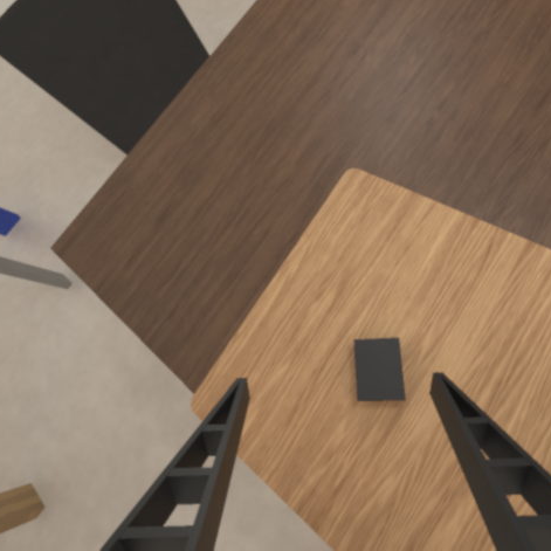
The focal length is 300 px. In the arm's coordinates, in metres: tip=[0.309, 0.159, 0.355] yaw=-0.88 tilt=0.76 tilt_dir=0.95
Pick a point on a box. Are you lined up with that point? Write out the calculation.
Box: pixel (379, 370)
Going straight down, the gripper lands at: (379, 372)
Offset right in the image ≈ 0.000 m
Offset up in the image ≈ 0.003 m
Image right, in the arm's axes = (cos(yaw), sin(yaw)) = (cos(-0.88), sin(-0.88)) = (0.637, -0.771)
Image up, in the arm's axes = (-sin(yaw), cos(yaw)) = (0.771, 0.637)
Move = offset right × image right + offset up × image up = 0.000 × (0.637, -0.771) + 0.003 × (0.771, 0.637) = (0.002, 0.002) m
Goal = tip + move = (0.309, 0.159) + (0.002, 0.002) = (0.311, 0.161) m
Length of the move = √(0.002² + 0.002²) = 0.003 m
Lined up (within 0.02 m)? 0.003 < 0.02, so yes
